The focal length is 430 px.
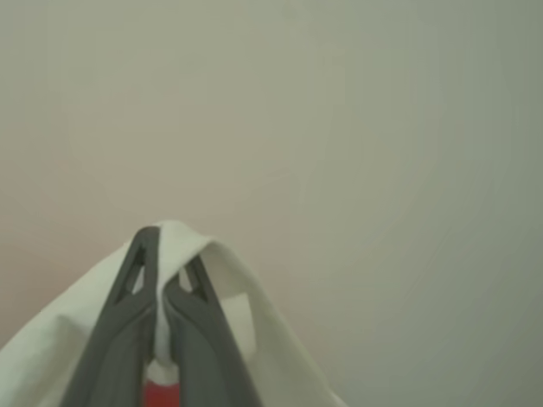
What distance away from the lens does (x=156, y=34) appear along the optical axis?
0.326 meters

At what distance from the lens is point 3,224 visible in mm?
369

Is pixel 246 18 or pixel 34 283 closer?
pixel 246 18

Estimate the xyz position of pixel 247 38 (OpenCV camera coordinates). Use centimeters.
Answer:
(-1.9, -13.0, 33.4)

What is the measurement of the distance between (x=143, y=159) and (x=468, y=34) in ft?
0.888

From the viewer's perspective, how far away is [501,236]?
408 mm

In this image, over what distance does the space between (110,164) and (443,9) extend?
28.8cm

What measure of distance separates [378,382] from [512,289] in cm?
14.9

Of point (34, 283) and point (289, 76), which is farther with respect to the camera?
point (34, 283)

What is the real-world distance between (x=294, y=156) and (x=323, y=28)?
0.337 feet

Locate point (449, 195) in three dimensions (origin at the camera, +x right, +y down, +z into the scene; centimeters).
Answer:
(14.4, -0.7, 39.2)

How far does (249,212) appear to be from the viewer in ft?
1.258

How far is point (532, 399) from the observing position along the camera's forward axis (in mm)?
470

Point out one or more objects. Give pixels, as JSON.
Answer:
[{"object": "white sleeve cloth", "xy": [32, 384]}]

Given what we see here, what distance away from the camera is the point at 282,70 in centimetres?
34.5

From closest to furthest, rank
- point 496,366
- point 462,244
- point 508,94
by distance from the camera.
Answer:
point 508,94 < point 462,244 < point 496,366

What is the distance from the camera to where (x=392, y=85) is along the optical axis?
0.357 m

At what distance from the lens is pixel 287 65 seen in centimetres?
34.4
